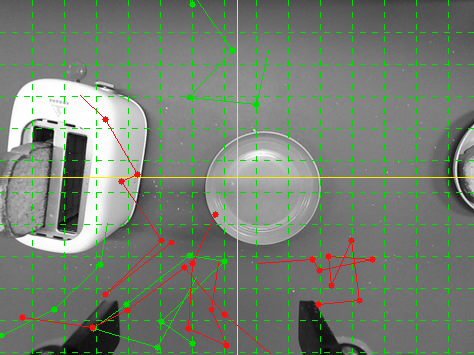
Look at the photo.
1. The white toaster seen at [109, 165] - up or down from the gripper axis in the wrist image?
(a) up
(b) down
a
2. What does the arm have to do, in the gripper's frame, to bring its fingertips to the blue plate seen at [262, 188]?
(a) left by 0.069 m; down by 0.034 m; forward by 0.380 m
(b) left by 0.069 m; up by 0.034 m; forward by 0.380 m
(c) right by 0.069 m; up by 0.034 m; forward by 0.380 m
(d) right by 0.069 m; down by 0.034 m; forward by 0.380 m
c
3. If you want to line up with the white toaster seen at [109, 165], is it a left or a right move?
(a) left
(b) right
a
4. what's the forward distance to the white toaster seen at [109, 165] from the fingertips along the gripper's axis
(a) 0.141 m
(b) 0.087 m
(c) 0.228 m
c
